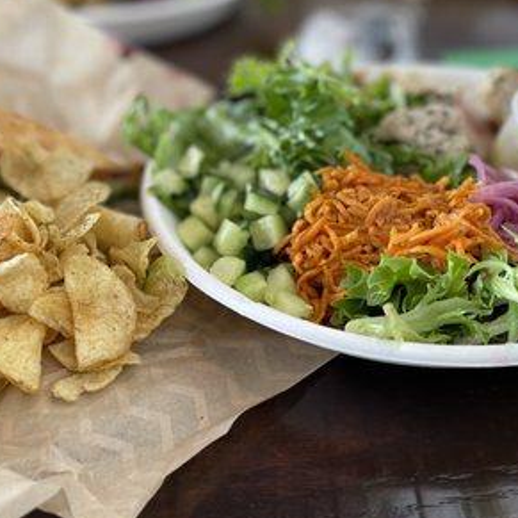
From where the picture was taken, the shredded carrot at [381, 228] is about 60.1 cm away.
From where the picture was taken, the pile of potato chips at [22, 301] is about 57.9 cm away.
From where the picture was taken, the mixed greens at [424, 292] is about 58.2 cm away.
From where the picture was taken, the surface at [271, 378] is about 58.6 cm away.
From where the picture was taken, the surface at [474, 310] is about 57.4 cm away.
